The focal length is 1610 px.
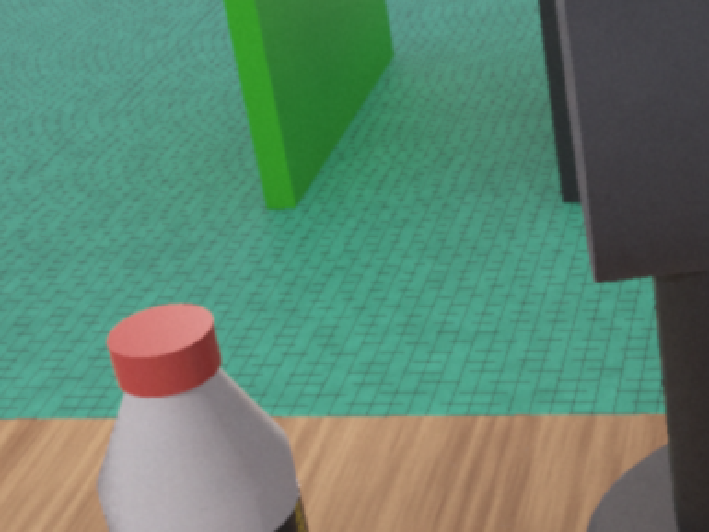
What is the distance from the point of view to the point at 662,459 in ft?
1.802

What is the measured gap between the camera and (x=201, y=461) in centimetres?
44.4

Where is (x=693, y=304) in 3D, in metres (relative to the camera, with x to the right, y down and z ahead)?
(0.093, 0.011, 0.441)

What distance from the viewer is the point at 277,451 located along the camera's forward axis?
1.509 feet

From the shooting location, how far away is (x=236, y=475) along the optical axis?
0.447 metres

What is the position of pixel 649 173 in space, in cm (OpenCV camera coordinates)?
(7.3, -2.3, 39.4)

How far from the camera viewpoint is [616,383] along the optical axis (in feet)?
8.008

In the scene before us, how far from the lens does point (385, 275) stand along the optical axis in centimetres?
290.5

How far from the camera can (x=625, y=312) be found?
2.636 m

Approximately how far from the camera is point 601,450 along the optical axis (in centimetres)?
62.3

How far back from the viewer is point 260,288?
2944mm

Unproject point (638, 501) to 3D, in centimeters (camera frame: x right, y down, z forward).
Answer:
(9.4, 7.8, 53.0)
